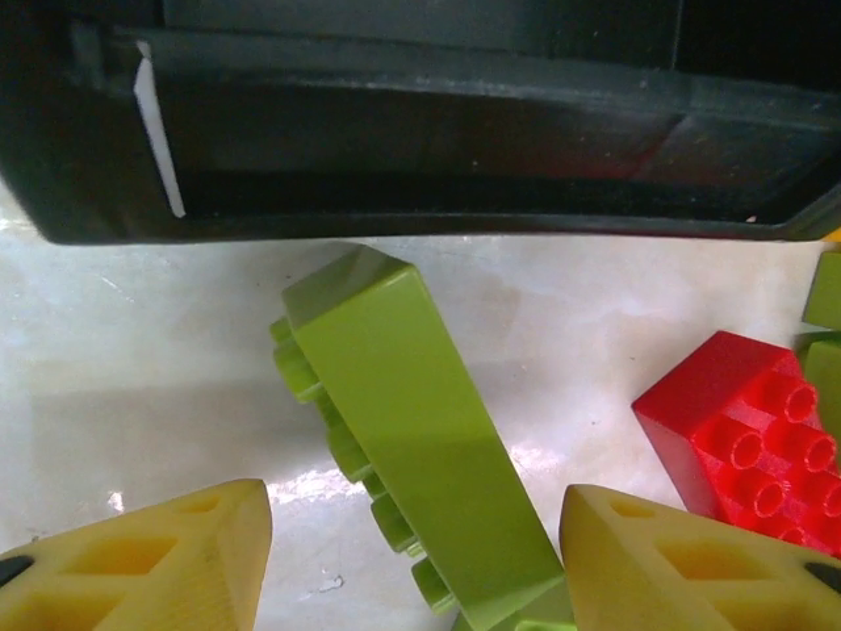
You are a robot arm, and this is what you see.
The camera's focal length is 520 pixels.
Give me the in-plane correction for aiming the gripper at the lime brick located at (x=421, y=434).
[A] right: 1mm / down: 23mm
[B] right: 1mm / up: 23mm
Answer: [B] right: 1mm / up: 23mm
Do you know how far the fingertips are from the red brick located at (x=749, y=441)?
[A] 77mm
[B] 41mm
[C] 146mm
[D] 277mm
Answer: [A] 77mm
